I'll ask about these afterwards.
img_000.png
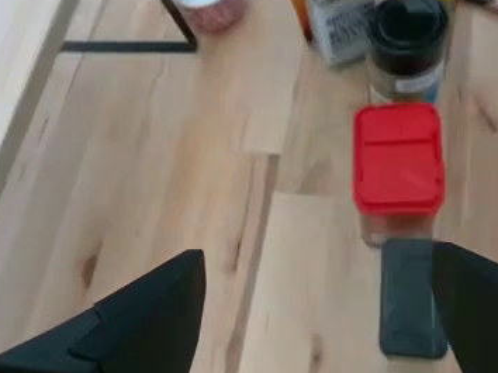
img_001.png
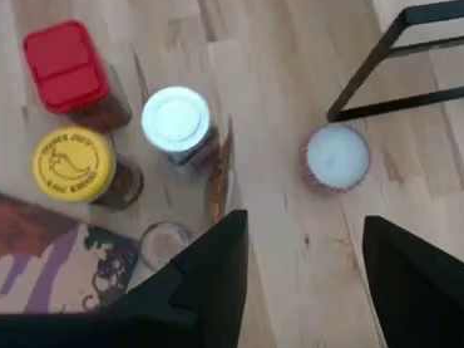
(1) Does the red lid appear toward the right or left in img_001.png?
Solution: Left.
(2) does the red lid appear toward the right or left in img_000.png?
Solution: Right.
